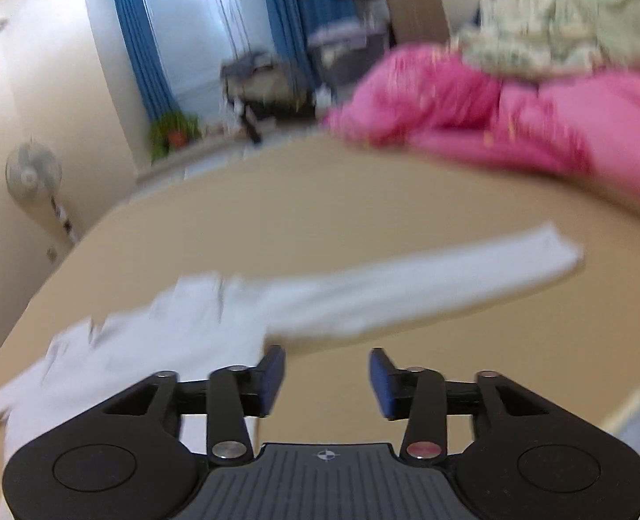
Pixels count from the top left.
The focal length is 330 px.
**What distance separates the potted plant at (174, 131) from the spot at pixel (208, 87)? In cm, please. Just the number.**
49.7

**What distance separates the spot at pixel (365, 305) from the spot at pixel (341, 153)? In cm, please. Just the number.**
77.1

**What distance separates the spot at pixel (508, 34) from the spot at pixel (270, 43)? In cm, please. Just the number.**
205.6

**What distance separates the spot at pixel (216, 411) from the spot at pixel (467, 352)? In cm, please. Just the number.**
30.4

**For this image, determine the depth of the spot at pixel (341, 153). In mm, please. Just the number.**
1050

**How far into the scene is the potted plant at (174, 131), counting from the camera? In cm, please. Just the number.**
202.8

